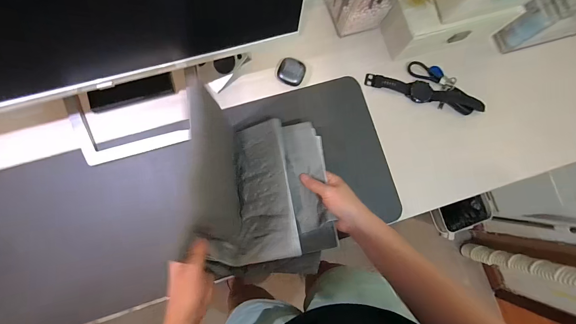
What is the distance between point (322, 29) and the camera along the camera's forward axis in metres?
0.564

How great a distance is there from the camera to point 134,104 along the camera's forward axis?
53.9cm

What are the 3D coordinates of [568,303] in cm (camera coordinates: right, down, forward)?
(95.8, 48.5, 94.8)

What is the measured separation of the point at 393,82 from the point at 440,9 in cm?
14.0

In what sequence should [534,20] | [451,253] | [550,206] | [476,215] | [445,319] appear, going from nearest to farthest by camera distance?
[445,319], [534,20], [550,206], [476,215], [451,253]

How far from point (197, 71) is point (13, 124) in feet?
1.227

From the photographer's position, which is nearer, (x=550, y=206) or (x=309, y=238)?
(x=309, y=238)

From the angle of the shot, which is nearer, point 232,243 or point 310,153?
point 232,243

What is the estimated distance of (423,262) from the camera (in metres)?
0.364

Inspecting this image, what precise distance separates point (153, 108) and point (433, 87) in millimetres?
573

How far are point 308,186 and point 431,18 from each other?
1.214 feet

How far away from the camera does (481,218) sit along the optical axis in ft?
3.374

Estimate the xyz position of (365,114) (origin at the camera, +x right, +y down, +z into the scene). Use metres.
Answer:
(0.156, -0.096, 0.553)

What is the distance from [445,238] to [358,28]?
1.088 meters

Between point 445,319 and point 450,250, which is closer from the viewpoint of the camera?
point 445,319

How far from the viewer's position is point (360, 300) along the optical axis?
1.473ft

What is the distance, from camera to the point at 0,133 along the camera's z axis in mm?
515

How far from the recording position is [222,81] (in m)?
0.520

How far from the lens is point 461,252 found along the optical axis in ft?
4.156

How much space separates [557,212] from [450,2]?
0.845 meters

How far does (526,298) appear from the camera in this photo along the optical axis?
1156 millimetres

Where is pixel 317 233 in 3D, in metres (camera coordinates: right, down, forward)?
(0.048, 0.115, 0.442)

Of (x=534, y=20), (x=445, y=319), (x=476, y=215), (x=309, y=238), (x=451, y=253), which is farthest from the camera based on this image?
(x=451, y=253)
